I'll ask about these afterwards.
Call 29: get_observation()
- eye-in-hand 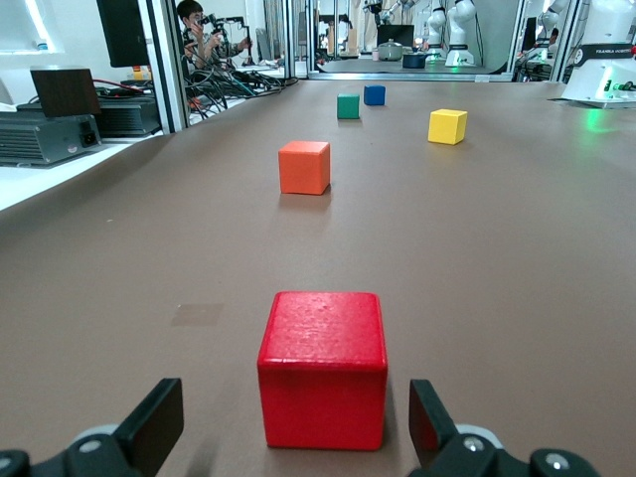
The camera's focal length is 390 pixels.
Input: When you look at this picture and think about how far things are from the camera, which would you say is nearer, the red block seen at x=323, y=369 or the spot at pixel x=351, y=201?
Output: The red block seen at x=323, y=369, I think.
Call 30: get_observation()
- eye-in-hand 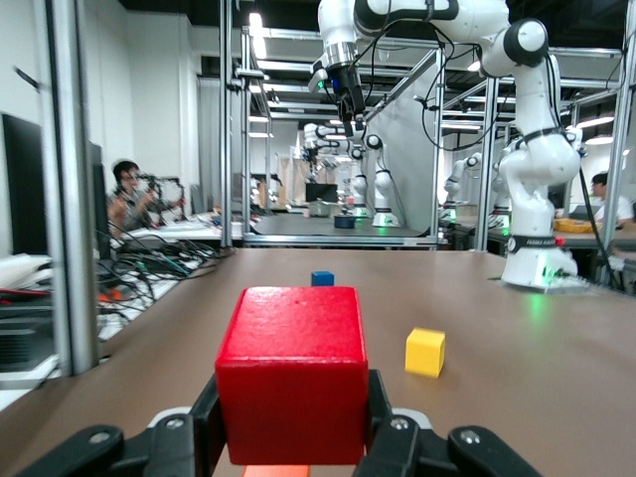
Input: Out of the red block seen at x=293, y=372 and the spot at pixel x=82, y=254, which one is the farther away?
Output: The spot at pixel x=82, y=254 sits farther back.
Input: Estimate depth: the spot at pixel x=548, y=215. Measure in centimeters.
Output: 106.4 centimetres.
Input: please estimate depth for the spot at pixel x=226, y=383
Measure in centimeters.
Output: Depth: 12.2 centimetres.
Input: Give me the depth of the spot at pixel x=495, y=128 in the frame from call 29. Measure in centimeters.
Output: The spot at pixel x=495, y=128 in the frame from call 29 sits about 77.4 centimetres away.
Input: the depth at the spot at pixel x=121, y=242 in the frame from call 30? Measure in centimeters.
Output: The spot at pixel x=121, y=242 in the frame from call 30 sits about 140.6 centimetres away.
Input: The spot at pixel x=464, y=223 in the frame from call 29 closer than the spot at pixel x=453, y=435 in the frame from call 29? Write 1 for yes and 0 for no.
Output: 0
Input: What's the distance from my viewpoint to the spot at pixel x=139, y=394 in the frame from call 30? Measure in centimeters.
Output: 48.2 centimetres from the camera.
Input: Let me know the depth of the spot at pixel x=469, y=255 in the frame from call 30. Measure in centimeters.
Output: About 166.1 centimetres from the camera.
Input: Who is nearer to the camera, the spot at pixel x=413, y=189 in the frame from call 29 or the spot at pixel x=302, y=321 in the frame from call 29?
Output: The spot at pixel x=302, y=321 in the frame from call 29 is closer.
